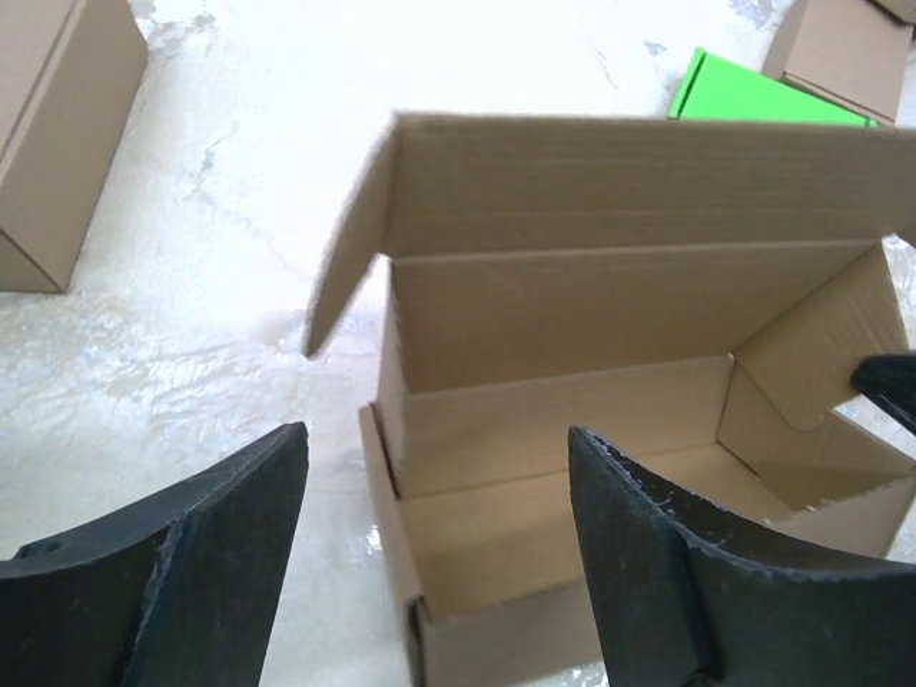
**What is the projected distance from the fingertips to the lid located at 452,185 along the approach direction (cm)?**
3.7 centimetres

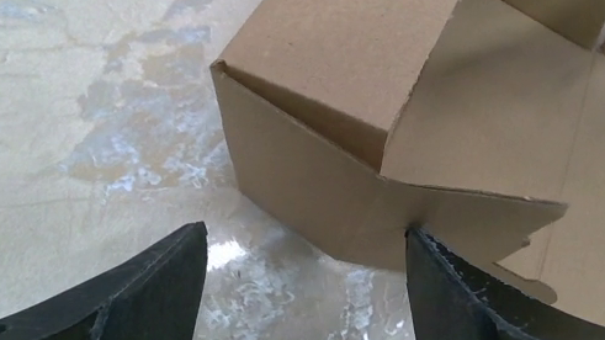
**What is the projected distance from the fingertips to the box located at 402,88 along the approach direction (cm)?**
1.1 centimetres

